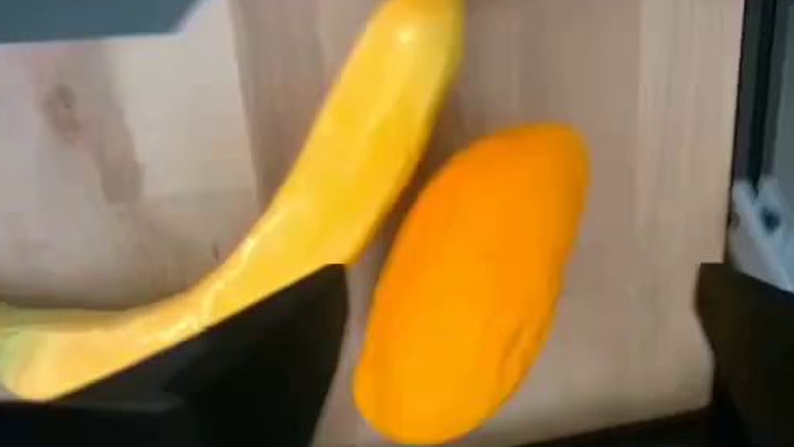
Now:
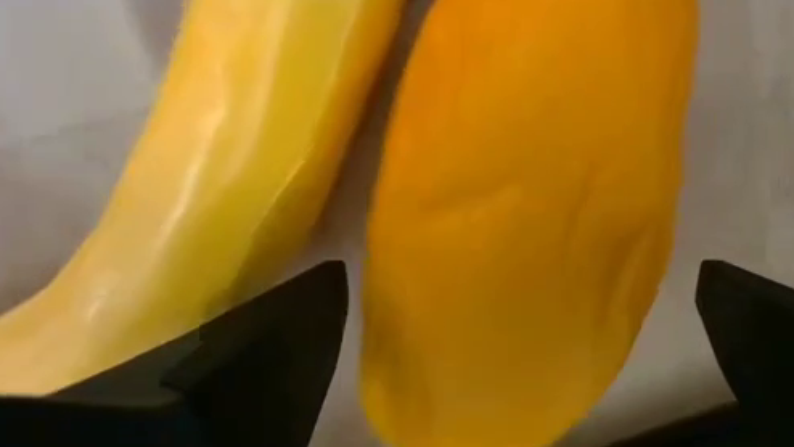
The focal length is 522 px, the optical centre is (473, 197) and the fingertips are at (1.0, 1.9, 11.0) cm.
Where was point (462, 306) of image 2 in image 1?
[424, 346]
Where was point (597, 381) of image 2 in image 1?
[492, 404]
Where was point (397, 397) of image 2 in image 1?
[379, 391]
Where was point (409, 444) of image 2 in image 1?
[383, 421]
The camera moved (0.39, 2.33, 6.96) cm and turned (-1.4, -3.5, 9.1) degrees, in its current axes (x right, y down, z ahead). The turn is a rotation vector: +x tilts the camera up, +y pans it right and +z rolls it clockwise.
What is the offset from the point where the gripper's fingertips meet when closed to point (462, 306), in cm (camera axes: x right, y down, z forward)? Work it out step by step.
In image 1: (424, 346)
Lens distortion: small, but the shift is too small to rely on once the turn is undone
Depth ≈ 9.3 cm
Right of the camera = (x − centre x) × depth / focal length = (462 − 473) × 9.3 / 522 = -0.2 cm
Down from the camera = (y − centre y) × depth / focal length = (306 − 197) × 9.3 / 522 = 1.9 cm
Offset = (right, down, depth) − fingertips = (-0.2, 1.9, 9.3) − (1.0, 1.9, 11.0) = (-1.2, 0.0, -1.7) cm
Would closing now pinch that exact spot? yes
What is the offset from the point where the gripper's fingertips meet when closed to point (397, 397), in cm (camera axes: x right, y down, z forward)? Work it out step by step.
In image 1: (379, 391)
Lens distortion: small
With the camera's turn undone = (379, 391) rotated by (1.4, 3.5, -9.1) degrees = (442, 385)
Parallax in x = 442 − 397 = 45 px
Pixels from centre = 442 − 473 = -31 px
Depth = (focal length × move right − pixels from centre × move ahead) / parallax = (522 × 0.39 − (-31) × 6.96) / 45 = (203.58 − (-215.76)) / 45 = 419.34 / 45 = 9.3 cm
Right of the camera = (x − centre x) × depth / focal length = (397 − 473) × 9.3 / 522 = -1.4 cm
Down from the camera = (y − centre y) × depth / focal length = (397 − 197) × 9.3 / 522 = 3.6 cm
Offset = (right, down, depth) − fingertips = (-1.4, 3.6, 9.3) − (1.0, 1.9, 11.0) = (-2.4, 1.7, -1.7) cm
Would closing now pinch that exact spot? maybe
